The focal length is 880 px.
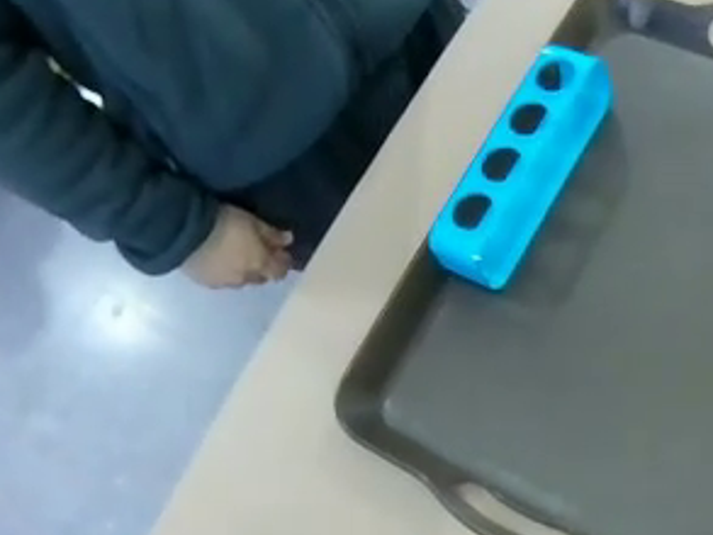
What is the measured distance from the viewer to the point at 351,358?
0.622 meters

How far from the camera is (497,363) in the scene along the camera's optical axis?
0.576 m

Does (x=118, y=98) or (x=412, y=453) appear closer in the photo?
(x=412, y=453)

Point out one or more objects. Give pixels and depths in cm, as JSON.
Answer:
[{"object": "floor", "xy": [57, 431], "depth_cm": 184.5}]

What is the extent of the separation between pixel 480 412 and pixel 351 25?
326 mm

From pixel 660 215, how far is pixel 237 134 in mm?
337

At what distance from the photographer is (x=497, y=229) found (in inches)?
21.94

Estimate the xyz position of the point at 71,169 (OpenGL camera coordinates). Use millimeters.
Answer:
(-224, 78, -670)

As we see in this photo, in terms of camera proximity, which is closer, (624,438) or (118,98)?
(624,438)

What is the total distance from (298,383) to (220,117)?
21.6 cm

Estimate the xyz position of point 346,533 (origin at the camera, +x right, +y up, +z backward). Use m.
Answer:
(-0.009, -0.177, -0.572)

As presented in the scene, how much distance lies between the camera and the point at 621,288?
56.3 centimetres

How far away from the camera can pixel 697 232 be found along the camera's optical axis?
55.8 centimetres

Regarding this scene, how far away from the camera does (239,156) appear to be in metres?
0.727

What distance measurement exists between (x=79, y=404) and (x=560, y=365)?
150.5cm

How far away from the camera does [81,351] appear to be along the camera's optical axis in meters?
1.907

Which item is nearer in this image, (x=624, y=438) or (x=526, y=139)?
(x=624, y=438)

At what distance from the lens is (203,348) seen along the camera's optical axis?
178.3cm
